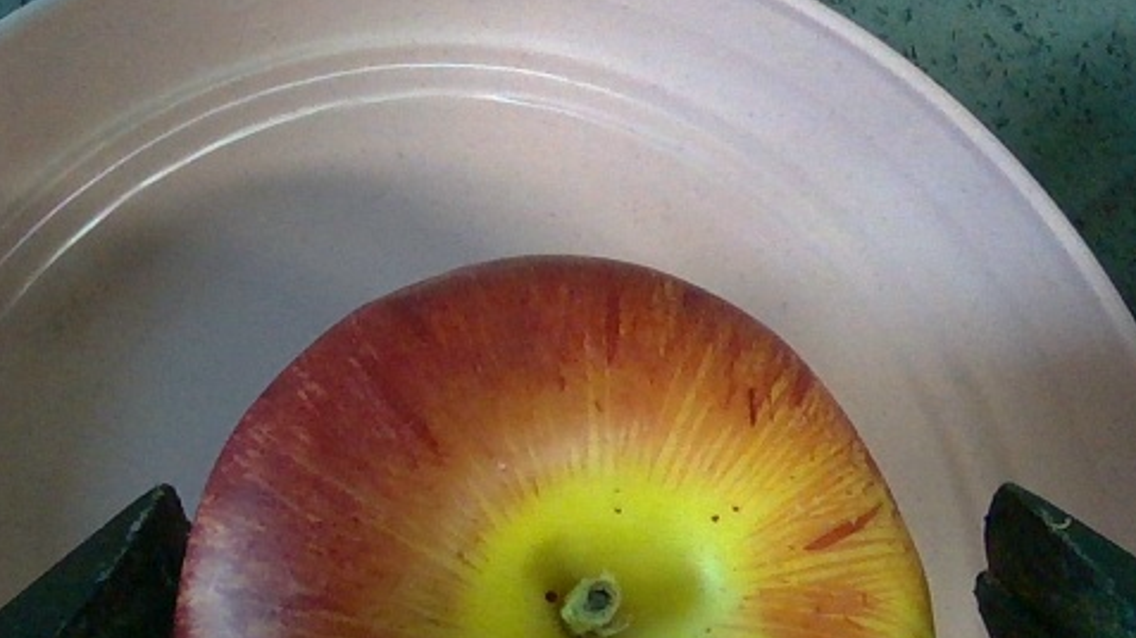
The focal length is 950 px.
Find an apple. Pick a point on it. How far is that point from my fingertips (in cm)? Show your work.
Where the fingertips would meet: pixel (568, 499), depth ≈ 10.2 cm
Apple: pixel (558, 577), depth ≈ 7.8 cm
Ahead = object depth − fingertip depth = 7.8 − 10.2 = -2.4 cm
Right of the fingertips ≈ -0.3 cm
Down from the fingertips ≈ 0.1 cm
Total distance = √(ahead² + right² + down²) = √((-2.4)² + (-0.3)² + 0.1²) = 2.4 cm
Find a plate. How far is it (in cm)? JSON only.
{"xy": [13, 320], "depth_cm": 13.9}
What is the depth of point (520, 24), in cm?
15.1
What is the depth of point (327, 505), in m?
0.079
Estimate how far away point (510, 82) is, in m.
0.155
